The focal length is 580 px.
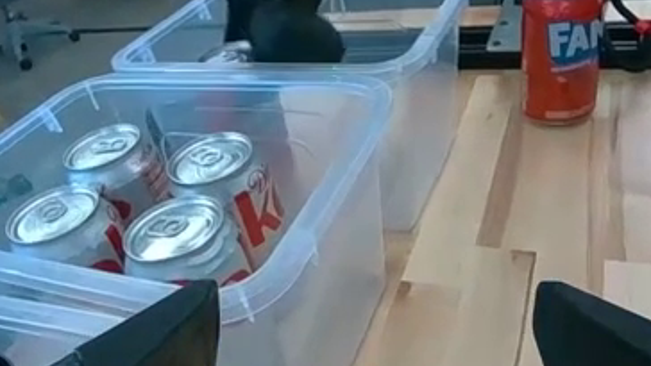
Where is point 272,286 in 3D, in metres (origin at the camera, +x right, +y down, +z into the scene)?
(-0.020, 0.040, 0.223)

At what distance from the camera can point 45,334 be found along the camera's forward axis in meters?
0.223

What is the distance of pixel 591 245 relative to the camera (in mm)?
403

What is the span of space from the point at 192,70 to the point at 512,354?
27.9cm

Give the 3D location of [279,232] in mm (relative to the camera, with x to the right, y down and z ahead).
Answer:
(-29, 32, 373)

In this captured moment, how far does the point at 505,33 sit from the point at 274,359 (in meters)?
0.499

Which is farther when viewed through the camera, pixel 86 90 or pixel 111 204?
pixel 86 90

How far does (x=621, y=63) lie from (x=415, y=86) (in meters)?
0.314

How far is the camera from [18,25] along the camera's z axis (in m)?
3.894

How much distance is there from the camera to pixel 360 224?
33.5 cm

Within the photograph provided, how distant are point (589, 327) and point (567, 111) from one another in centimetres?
46.7

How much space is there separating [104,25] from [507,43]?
3880 millimetres

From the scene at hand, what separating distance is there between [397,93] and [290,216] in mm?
109

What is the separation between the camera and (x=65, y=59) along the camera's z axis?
11.934 ft

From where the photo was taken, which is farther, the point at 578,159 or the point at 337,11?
the point at 337,11

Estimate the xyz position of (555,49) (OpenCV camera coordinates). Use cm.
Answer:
(19.0, -11.0, 48.0)

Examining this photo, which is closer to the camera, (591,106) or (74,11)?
(591,106)

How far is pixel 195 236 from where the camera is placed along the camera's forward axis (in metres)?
0.295

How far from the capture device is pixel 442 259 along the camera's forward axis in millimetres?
420

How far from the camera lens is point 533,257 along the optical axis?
40.4 centimetres

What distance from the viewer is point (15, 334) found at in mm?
230

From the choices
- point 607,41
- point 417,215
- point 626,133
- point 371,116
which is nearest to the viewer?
point 371,116

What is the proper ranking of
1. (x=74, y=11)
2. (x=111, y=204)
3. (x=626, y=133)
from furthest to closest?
(x=74, y=11) > (x=626, y=133) > (x=111, y=204)
